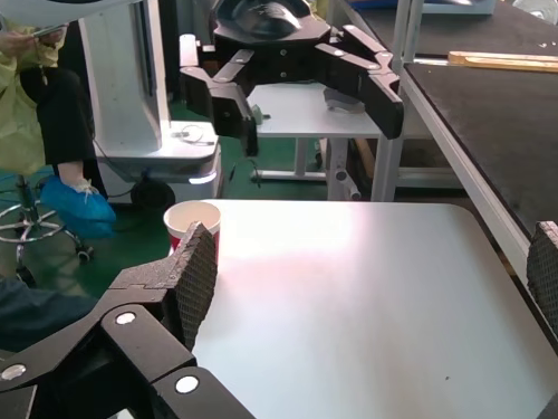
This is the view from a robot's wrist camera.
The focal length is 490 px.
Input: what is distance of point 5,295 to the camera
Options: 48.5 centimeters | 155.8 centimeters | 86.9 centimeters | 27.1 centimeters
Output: 155.8 centimeters
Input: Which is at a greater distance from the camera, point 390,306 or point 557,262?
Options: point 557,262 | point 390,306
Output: point 390,306
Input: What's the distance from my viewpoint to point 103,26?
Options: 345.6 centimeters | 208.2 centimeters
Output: 208.2 centimeters
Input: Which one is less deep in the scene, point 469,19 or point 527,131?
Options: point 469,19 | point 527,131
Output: point 527,131
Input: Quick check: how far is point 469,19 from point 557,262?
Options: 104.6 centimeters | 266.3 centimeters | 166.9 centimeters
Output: 166.9 centimeters
